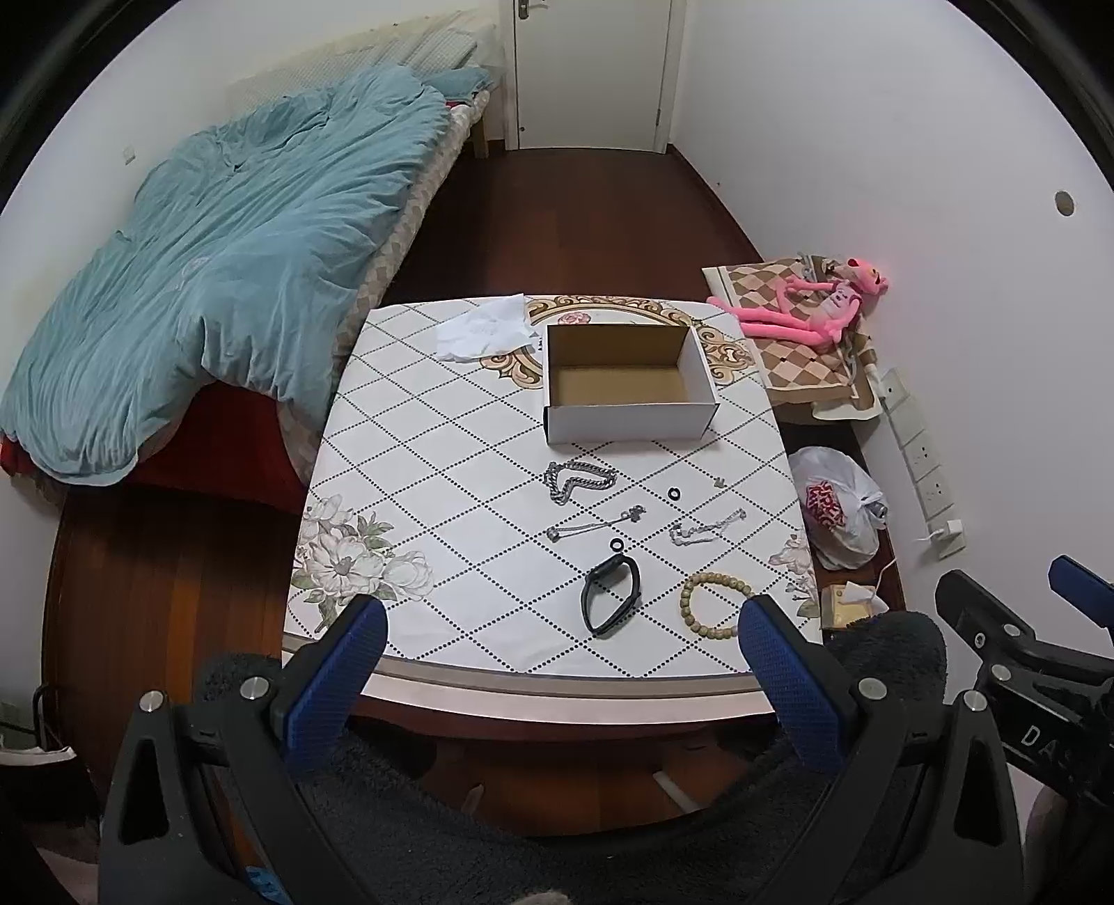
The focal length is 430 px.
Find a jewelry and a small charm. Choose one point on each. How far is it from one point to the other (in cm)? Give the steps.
Jewelry: at (609, 475), depth: about 45.9 cm
Small charm: at (682, 535), depth: about 42.7 cm
Gap in the image plane: about 9.6 cm
Depth gap = 45.9 - 42.7 = 3.2 cm
Total distance = sqrt(gap in the image plane^2 + depth gap^2) = sqrt(9.6^2 + 3.2^2) = 10.1 cm
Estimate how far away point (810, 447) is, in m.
0.895
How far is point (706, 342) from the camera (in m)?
0.563
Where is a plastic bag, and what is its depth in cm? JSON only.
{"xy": [841, 498], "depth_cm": 73.9}
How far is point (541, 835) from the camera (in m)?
0.589
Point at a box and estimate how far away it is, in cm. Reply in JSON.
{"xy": [613, 381], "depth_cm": 51.8}
